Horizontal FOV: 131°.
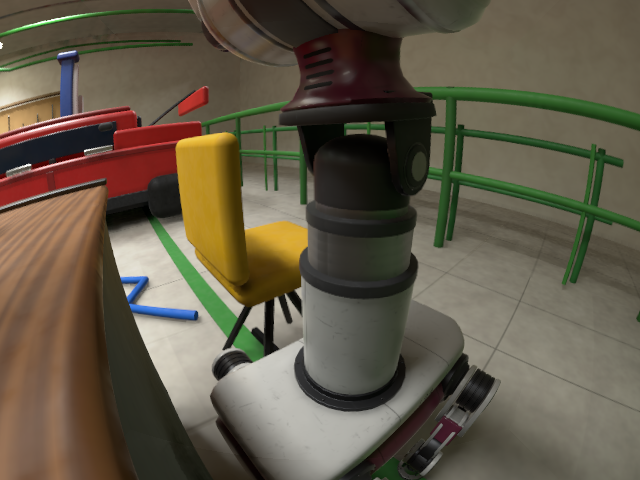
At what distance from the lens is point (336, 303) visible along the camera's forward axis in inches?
12.74

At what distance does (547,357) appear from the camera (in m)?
1.021

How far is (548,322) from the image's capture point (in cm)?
127.3

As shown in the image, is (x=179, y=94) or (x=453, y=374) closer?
(x=453, y=374)

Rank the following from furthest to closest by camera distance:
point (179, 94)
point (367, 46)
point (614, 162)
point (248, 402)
1. point (179, 94)
2. point (614, 162)
3. point (248, 402)
4. point (367, 46)

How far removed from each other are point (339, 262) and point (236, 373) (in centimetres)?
29.9

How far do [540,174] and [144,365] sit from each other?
490.3 cm

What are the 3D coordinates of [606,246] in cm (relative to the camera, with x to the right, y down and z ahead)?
(385.7, 8.7, 236.1)

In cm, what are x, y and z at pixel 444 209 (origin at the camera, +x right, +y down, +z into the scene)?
(107.9, -26.4, 225.8)

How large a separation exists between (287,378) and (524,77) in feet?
16.334

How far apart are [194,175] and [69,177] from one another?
2.959 meters

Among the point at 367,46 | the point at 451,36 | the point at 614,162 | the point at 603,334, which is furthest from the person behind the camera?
the point at 451,36

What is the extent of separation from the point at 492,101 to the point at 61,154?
14.423 feet

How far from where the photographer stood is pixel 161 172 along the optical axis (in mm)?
2986

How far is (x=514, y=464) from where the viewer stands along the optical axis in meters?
0.578

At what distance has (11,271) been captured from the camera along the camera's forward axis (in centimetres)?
13.4

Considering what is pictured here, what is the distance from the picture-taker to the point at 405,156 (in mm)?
261

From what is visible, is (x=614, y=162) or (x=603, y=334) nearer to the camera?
(x=603, y=334)

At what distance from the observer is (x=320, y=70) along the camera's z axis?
251mm

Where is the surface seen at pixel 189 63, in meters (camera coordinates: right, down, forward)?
(-4.637, -6.271, 7.844)

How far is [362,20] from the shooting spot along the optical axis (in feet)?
0.619

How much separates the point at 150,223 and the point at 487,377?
11.915ft
